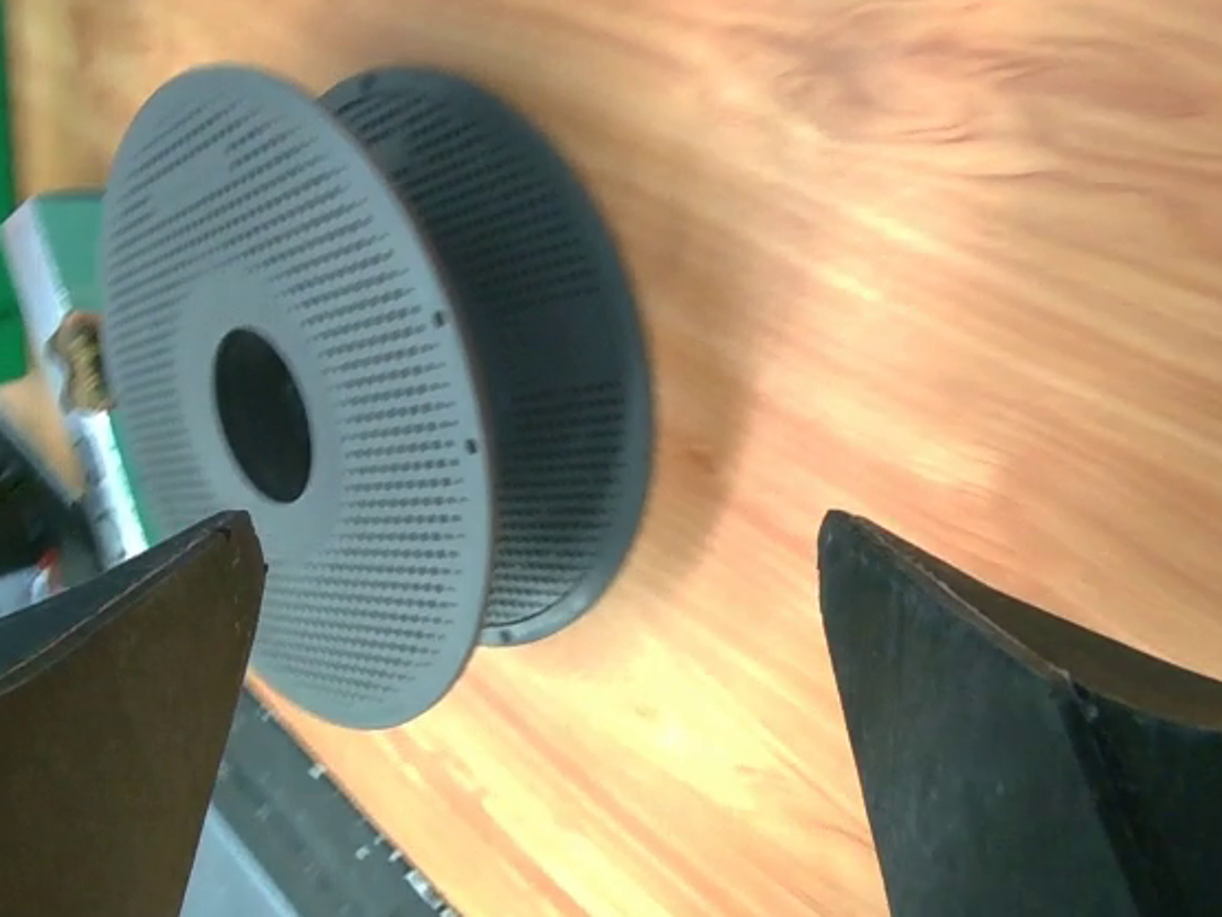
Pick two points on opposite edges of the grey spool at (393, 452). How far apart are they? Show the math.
True size ≈ 20.6 cm
Opposite edges: (114, 166), (561, 623)
Size in the image = √((561 − 114)² + (623 − 166)²) = 639 px
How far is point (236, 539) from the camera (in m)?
0.14
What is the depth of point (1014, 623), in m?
0.10
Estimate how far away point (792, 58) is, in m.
0.21
